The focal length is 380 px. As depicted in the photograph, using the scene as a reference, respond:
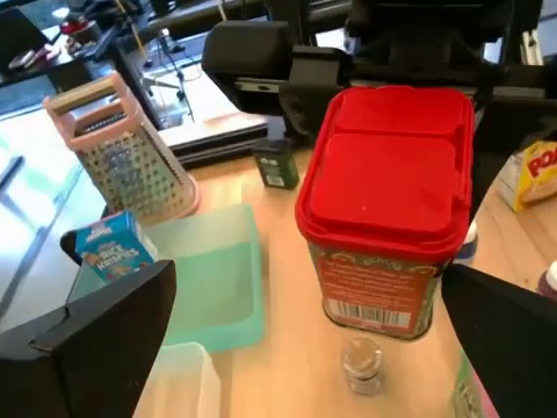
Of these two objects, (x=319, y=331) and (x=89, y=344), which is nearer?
(x=89, y=344)

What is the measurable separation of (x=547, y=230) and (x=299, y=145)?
0.40m

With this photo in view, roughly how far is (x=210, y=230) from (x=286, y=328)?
19.0 cm

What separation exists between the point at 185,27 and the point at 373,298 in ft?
3.50

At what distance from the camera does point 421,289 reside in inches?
4.67

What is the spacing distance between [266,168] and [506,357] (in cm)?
54.6

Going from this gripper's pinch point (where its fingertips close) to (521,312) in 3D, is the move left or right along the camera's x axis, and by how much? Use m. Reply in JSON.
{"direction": "right", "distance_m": 0.041}

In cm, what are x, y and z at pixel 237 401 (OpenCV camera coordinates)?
(-4.6, 21.2, 41.0)

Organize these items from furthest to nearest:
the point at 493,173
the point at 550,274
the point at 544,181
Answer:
the point at 544,181 > the point at 550,274 > the point at 493,173

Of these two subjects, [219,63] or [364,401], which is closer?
[219,63]

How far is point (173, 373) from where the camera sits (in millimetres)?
446

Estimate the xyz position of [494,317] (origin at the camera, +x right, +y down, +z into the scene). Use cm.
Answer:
(4.9, 2.4, 8.4)

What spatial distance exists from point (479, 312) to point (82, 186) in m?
2.68

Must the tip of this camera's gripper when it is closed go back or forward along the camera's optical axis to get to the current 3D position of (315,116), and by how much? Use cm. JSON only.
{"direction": "forward", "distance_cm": 6.1}

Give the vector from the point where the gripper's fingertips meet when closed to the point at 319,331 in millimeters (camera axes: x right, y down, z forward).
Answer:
(40, 125, 334)

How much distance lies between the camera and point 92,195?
2.32 metres

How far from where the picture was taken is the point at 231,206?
536mm

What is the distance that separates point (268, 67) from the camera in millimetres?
164

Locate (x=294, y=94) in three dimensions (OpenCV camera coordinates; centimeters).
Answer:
(0.7, -4.9, 16.3)

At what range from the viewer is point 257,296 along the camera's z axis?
43.6 cm

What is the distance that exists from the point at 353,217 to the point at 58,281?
2.11m

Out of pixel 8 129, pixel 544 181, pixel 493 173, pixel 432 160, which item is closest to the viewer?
pixel 432 160

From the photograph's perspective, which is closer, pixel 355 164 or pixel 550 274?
pixel 355 164

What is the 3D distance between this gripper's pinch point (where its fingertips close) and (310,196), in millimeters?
26

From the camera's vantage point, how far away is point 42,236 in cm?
215.1

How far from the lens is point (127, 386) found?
0.263 feet

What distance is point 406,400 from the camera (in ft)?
1.22
